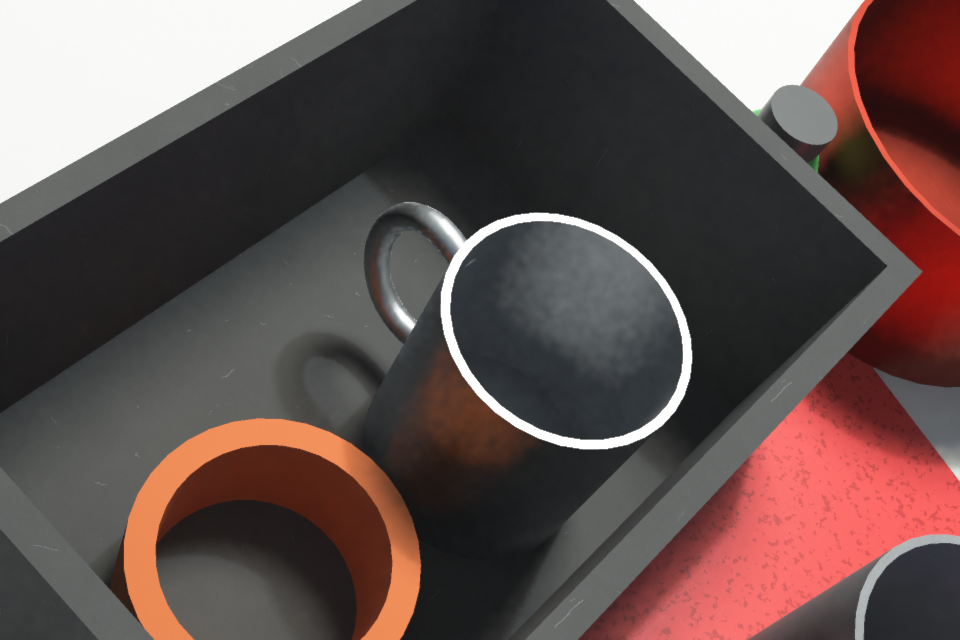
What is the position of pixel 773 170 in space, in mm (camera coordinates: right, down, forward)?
(107, -54, 504)

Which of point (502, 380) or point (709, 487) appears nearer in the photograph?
point (709, 487)

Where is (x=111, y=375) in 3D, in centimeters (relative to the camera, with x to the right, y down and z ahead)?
(-13.4, 2.0, 50.5)

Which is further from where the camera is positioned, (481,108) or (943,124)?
(943,124)

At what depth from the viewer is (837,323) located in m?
0.472

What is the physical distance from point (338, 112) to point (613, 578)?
0.209 metres

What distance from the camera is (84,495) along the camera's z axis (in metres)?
0.480

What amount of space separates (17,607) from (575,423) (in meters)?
0.237

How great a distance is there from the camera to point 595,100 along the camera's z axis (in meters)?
0.546

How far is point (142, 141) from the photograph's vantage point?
418 millimetres

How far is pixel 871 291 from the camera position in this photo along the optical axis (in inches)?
19.07

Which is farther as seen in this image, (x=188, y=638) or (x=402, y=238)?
(x=402, y=238)

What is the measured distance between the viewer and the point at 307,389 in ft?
1.732

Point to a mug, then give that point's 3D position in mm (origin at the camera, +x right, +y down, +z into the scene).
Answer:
(538, 355), at (23, 14, 545)

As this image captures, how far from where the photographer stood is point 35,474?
1.569 ft

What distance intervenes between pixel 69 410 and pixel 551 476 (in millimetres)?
176

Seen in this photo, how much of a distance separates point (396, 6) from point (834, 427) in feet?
0.889

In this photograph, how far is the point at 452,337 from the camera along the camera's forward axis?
43.8 centimetres
